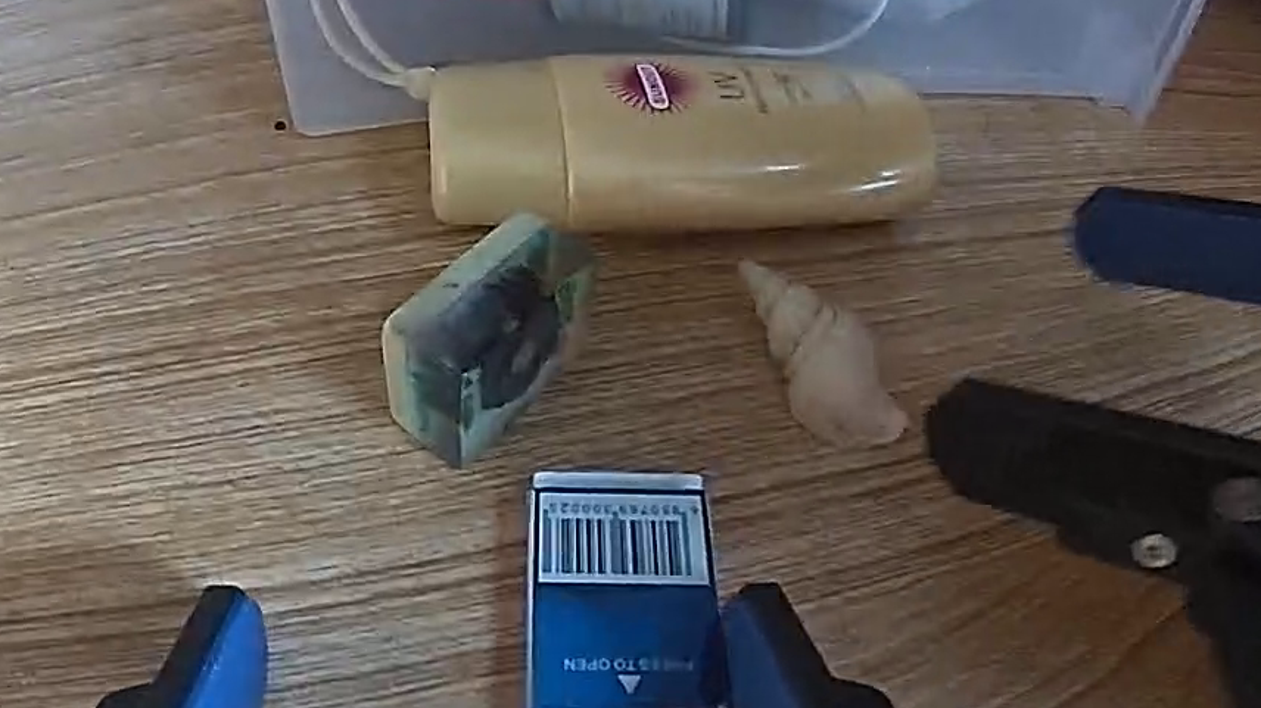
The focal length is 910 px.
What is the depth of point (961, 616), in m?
0.127
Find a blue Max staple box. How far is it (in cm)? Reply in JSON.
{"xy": [623, 638], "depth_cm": 11.8}
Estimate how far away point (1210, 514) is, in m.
0.079
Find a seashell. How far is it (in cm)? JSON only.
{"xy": [822, 354], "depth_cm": 15.6}
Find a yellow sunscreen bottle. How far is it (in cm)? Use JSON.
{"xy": [675, 147], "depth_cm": 16.0}
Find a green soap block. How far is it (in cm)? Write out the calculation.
Position in the image: (491, 354)
Endpoints: (397, 425), (583, 240)
Size in pixels = sqrt((583 - 397)^2 + (425 - 240)^2) = 262 px
True size ≈ 4.2 cm
Distance from the camera = focal length * true size / size in pixels = 910 * 4.2 / 262 = 14.6 cm
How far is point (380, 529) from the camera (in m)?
0.137
